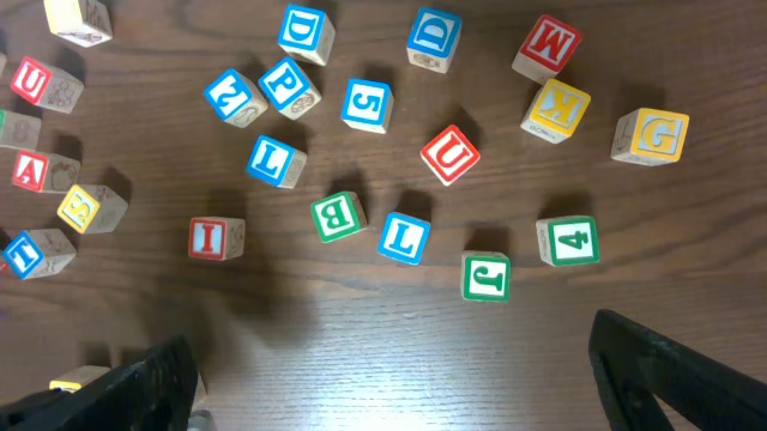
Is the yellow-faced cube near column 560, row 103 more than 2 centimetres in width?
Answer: Yes.
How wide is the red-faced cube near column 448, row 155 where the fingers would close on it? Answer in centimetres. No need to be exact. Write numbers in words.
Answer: Three centimetres.
